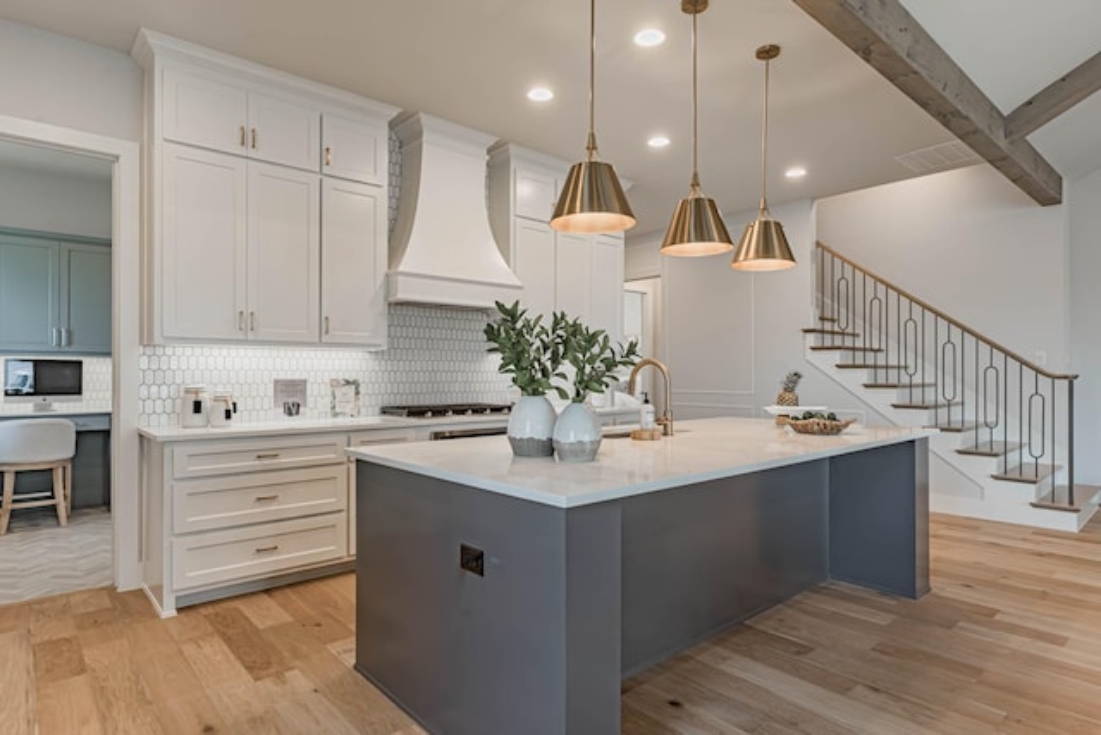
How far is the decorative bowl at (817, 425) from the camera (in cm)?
306.1
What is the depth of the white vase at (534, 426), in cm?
216.6
